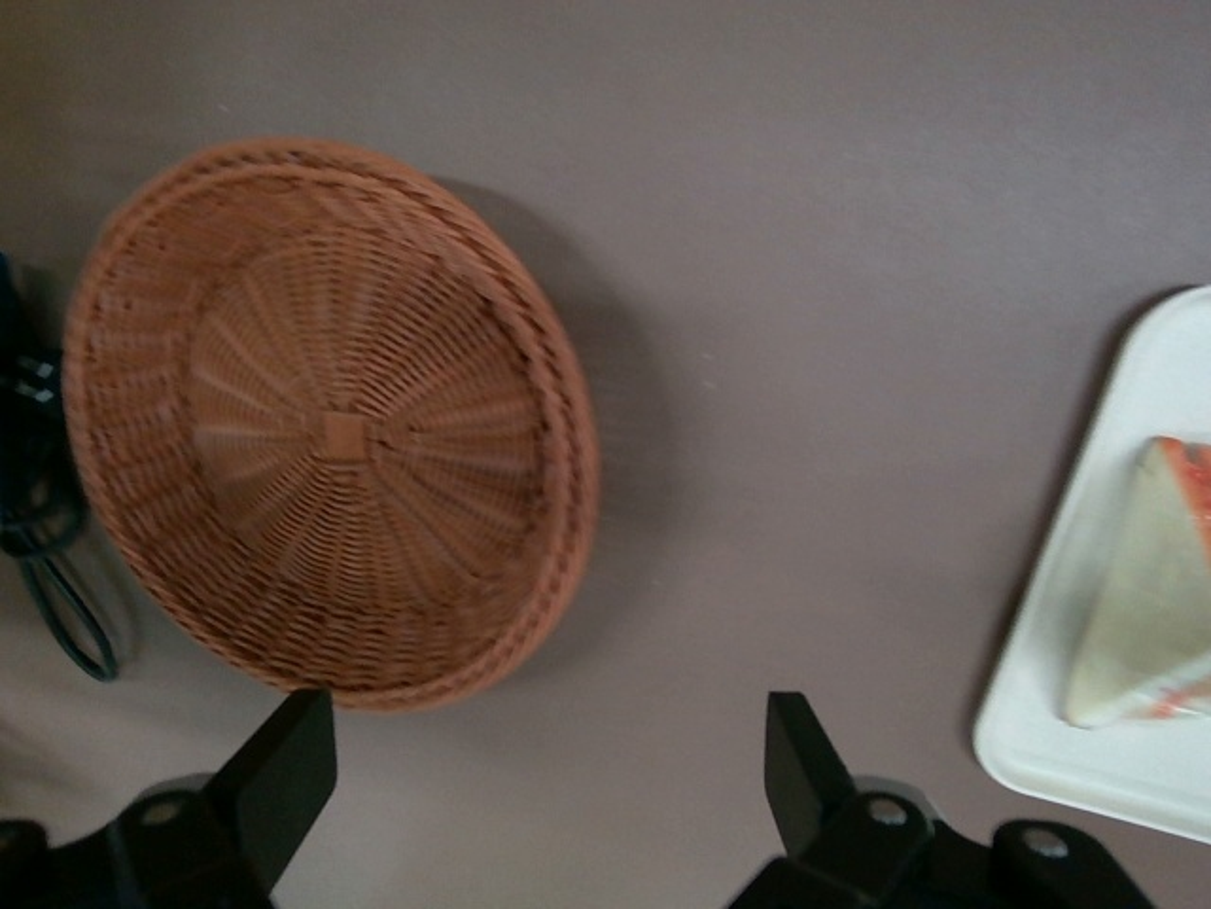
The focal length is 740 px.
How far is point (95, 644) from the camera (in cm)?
51.0
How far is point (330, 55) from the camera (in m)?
0.36
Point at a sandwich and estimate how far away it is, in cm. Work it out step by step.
Position in the image: (1145, 635)
Edges: (1137, 466), (1137, 718)
Size in the image = 718 − 466 = 252 px
Real size ≈ 11.4 cm
Distance = focal length × real size ÷ size in the image = 740 × 11.4 ÷ 252 = 33.5 cm
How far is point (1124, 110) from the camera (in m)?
0.30
